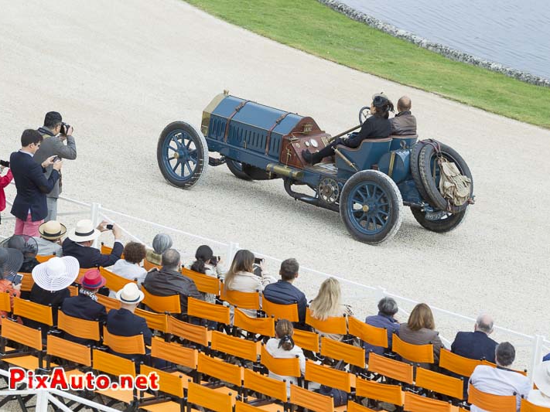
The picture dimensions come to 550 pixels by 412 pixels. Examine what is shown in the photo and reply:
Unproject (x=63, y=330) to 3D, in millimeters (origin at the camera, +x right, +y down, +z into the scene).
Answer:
(-1944, 1147, 16564)

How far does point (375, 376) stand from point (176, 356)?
223 centimetres

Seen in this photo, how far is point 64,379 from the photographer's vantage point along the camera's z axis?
51.3 ft

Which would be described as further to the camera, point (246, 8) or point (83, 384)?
point (246, 8)

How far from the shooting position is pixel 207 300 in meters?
19.8

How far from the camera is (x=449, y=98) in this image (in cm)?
4690

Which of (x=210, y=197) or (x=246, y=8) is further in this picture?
(x=246, y=8)

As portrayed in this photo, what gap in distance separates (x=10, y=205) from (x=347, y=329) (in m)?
9.77

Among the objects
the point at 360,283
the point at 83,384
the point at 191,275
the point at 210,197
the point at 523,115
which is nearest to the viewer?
the point at 83,384

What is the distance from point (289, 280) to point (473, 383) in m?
3.87

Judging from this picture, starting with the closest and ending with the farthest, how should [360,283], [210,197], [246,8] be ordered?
[360,283] < [210,197] < [246,8]

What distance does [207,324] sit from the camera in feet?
61.1

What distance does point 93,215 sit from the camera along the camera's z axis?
76.4 feet

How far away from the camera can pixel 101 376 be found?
1568cm

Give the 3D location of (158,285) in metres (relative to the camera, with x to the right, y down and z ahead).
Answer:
(-1.19, 0.81, 18.28)

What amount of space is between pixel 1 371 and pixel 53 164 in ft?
27.7

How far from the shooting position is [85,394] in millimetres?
15814

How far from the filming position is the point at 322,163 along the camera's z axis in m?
29.5

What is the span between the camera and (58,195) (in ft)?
77.5

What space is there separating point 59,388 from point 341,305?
377 centimetres

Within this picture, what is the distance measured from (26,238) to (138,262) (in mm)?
1294

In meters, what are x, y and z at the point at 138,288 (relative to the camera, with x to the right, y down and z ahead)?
(-1.30, 0.79, 17.08)

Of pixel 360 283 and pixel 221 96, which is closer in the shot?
pixel 360 283
